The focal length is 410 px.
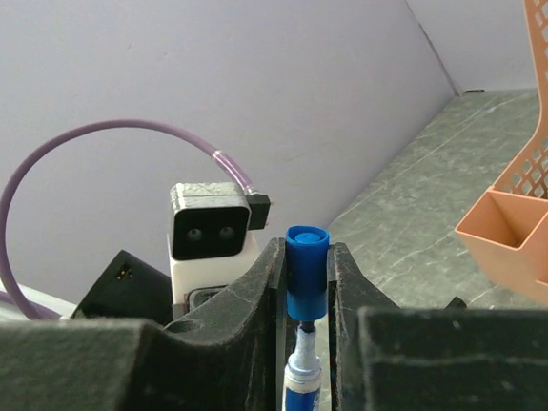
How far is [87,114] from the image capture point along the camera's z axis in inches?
26.17

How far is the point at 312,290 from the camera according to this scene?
139 millimetres

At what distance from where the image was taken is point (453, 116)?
0.78 meters

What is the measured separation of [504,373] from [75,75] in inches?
28.44

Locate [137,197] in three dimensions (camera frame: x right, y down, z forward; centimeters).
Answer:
(-21.9, -1.3, 70.8)

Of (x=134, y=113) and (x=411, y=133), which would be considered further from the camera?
(x=411, y=133)

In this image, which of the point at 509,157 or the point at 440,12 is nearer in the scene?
the point at 509,157

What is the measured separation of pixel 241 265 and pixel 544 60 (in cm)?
40.8

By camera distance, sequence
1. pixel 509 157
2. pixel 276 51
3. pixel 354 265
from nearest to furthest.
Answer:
pixel 354 265
pixel 509 157
pixel 276 51

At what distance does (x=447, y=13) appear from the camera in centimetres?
72.1

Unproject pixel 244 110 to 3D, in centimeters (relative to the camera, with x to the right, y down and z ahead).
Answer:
(-4.9, -16.6, 73.3)

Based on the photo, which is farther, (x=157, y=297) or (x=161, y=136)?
(x=161, y=136)

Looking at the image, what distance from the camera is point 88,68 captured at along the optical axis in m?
0.65

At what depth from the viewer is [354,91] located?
788mm

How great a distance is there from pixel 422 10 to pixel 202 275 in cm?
74.4

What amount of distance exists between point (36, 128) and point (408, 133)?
2.152ft

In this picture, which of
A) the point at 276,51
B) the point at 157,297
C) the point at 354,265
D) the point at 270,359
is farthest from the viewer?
the point at 276,51

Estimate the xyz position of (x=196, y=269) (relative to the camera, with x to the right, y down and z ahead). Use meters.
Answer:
(-0.044, 0.037, 0.249)

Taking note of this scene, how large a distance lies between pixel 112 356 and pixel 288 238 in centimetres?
10.8

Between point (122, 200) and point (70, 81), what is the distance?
0.630 feet

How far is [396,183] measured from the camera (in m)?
0.74

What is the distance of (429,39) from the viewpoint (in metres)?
0.81

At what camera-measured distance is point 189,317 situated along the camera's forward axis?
8.5 centimetres
